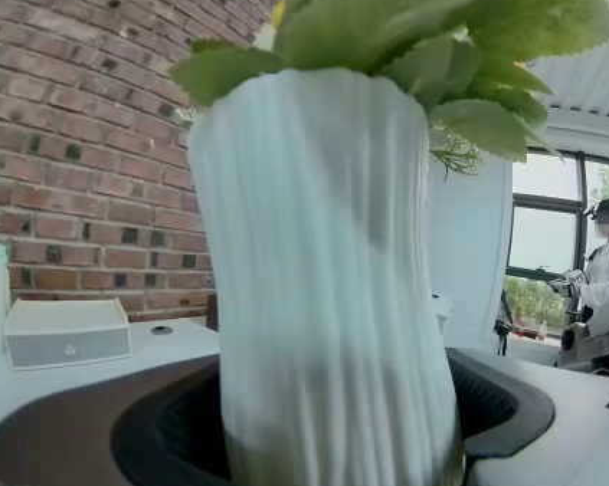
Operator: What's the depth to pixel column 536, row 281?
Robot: 5.0 feet
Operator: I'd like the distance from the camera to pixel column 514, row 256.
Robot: 5.6 feet
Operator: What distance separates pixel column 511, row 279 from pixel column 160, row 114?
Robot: 9.8 feet
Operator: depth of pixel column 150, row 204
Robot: 1.8 feet
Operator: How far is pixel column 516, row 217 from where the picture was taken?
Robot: 5.7 feet
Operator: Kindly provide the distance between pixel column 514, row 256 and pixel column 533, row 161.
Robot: 3.9 feet
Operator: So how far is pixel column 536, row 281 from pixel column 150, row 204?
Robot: 10.1 feet
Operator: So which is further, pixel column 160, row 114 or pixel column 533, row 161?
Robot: Pixel column 533, row 161
